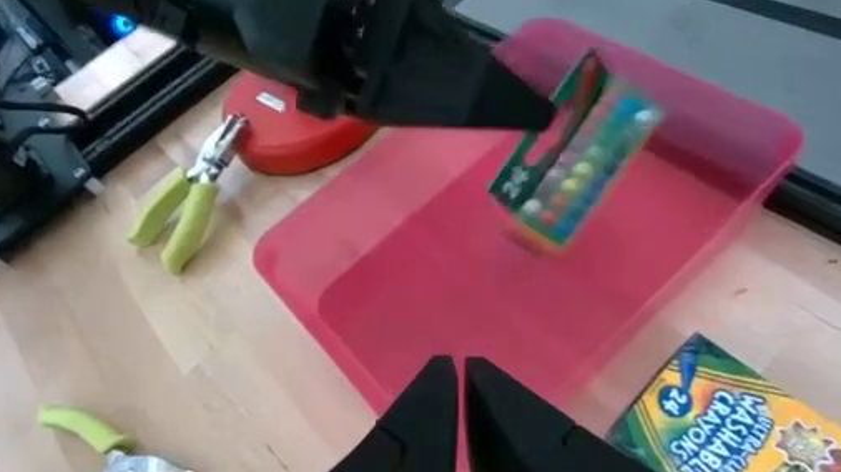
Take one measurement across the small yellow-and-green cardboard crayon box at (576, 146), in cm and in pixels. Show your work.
True size ≈ 7.0 cm
Opposite edges: (518, 223), (627, 80)
Apparent size = √((627 - 518)² + (223 - 80)²) = 180 px
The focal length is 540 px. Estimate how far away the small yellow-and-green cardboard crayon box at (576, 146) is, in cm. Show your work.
Depth = focal length · true size / apparent size = 540 · 7.0 / 180 = 21.0 cm
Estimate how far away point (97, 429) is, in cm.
34.5
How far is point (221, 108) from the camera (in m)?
0.464
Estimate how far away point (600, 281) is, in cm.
32.6
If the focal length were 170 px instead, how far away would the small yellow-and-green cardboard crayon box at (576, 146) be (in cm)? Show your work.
Depth = focal length · true size / apparent size = 170 · 7.0 / 180 = 6.6 cm
